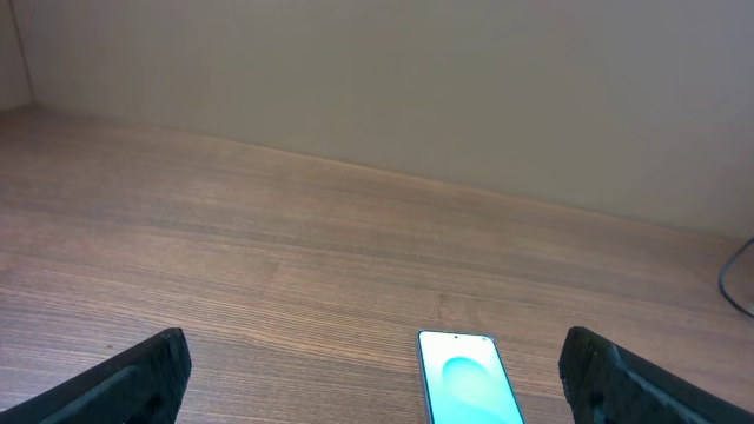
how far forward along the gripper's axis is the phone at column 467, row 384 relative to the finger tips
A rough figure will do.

About 14 cm

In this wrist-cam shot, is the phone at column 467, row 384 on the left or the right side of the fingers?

Right

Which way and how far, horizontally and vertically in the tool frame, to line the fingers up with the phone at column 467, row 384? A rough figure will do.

7 cm to the right / 18 cm down

